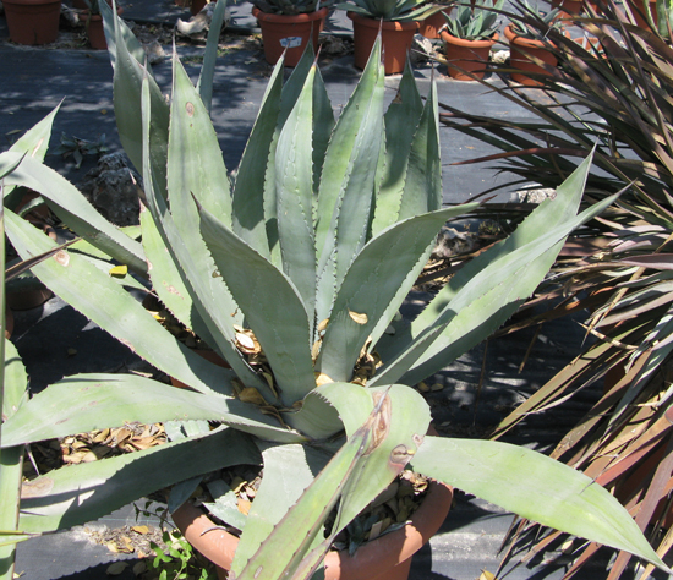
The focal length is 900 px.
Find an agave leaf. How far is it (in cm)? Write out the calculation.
Position in the image: (184, 236)
Opposite edges: (147, 82), (247, 386)
Size in pixels = sqrt((247 - 147)^2 + (386 - 82)^2) = 320 px
Physical size ≈ 49.3 cm
Depth = focal length * physical size / size in pixels = 900 * 49.3 / 320 = 138.7 cm
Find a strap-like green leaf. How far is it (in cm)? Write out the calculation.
Position in the image: (125, 479)
Opposite edges: (22, 513), (250, 442)
Size in pixels = sqrt((250 - 22)^2 + (513 - 442)^2) = 239 px
Physical size ≈ 34.6 cm
Depth = focal length * physical size / size in pixels = 900 * 34.6 / 239 = 130.3 cm
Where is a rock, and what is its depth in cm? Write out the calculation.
Position in the image: (114, 190)
Opposite edges: (100, 158), (127, 224)
Size in pixels = sqrt((127 - 100)^2 + (224 - 158)^2) = 71 px
Physical size ≈ 17.2 cm
Depth = focal length * physical size / size in pixels = 900 * 17.2 / 71 = 218.0 cm
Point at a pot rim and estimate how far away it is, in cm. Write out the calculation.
Position in the image: (289, 16)
Opposite edges: (252, 15), (326, 15)
Size in pixels = 326 - 252 = 74 px
Physical size ≈ 25.7 cm
Depth = focal length * physical size / size in pixels = 900 * 25.7 / 74 = 312.6 cm
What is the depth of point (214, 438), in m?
1.387
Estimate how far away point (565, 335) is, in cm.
202.8
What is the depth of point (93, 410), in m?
1.194
